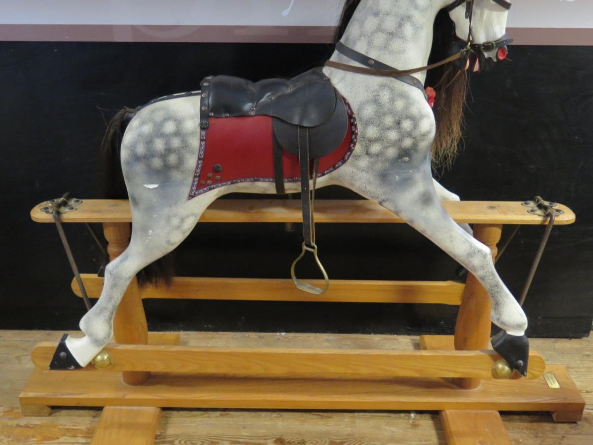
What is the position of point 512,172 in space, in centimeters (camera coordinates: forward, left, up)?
(200, -80, 19)

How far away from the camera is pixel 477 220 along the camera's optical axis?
1594 mm

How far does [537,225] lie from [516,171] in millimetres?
241

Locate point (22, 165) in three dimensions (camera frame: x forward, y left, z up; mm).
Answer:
(1996, 1038, 217)

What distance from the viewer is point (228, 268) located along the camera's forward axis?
220 centimetres

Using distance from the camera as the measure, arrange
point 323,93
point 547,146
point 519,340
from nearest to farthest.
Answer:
point 323,93 < point 519,340 < point 547,146

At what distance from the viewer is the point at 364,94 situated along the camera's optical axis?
53.1 inches

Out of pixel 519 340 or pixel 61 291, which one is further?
pixel 61 291

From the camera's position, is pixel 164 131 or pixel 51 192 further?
pixel 51 192

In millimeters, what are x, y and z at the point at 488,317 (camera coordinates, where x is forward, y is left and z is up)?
(1822, -642, -316)

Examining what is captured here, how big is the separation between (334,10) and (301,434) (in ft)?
4.59

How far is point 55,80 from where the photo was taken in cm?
184

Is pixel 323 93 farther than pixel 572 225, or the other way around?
pixel 572 225

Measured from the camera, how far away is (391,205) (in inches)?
56.3

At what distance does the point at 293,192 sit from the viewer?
1.49 meters

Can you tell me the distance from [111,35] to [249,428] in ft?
4.58

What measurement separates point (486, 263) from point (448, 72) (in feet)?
1.74

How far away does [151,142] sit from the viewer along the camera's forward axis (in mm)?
1360

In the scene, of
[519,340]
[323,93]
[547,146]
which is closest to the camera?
[323,93]

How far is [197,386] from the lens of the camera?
1.87m

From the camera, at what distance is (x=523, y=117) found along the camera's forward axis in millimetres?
1908

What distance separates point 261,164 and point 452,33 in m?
0.61

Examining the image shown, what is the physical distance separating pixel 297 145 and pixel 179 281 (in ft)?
2.59
